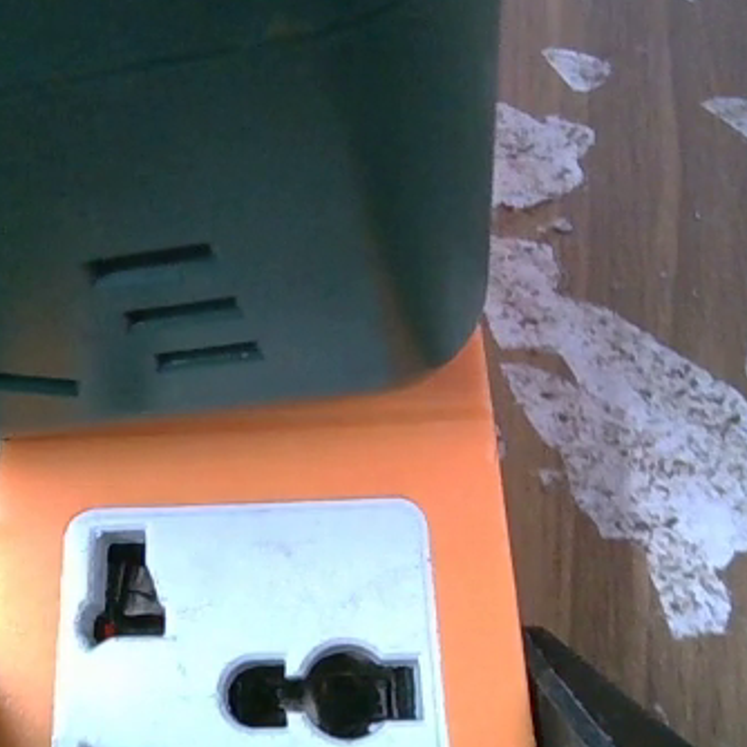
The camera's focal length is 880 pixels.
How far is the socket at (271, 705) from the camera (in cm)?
7.5
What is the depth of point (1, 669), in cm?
7.8
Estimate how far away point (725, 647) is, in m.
0.103
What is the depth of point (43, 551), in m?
0.081
